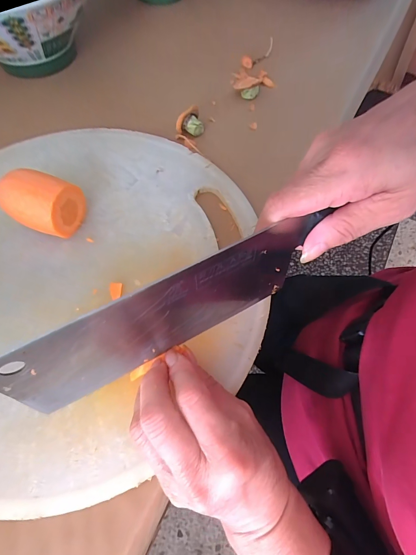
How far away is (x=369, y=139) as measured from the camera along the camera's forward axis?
0.446 feet

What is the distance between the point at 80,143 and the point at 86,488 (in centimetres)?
32.1

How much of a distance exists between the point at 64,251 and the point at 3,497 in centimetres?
18.5

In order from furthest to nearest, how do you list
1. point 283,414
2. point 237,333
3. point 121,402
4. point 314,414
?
1. point 283,414
2. point 314,414
3. point 237,333
4. point 121,402

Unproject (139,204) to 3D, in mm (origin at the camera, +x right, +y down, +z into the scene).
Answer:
(-68, -72, 292)

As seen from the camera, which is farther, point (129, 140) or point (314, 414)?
point (129, 140)

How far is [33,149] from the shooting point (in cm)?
31.8

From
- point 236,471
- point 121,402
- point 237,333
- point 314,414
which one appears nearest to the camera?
point 236,471

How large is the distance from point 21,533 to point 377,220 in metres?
0.282

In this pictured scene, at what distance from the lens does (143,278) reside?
0.254 meters

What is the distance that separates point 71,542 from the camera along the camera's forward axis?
0.582 ft

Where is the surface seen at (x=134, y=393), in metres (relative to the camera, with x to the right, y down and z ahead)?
(-0.054, 0.086, 0.210)

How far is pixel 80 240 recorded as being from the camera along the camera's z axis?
0.897ft

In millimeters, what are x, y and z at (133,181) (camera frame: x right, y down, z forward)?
(-77, -98, 306)

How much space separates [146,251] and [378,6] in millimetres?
601

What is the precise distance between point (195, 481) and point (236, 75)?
44.5cm

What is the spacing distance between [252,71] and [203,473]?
17.92 inches

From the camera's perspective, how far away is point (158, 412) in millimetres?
151

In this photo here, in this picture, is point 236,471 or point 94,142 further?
point 94,142

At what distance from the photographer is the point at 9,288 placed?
255 millimetres

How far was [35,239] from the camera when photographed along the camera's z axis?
277 millimetres

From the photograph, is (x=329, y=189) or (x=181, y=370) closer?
(x=329, y=189)

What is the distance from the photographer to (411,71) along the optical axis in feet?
3.211
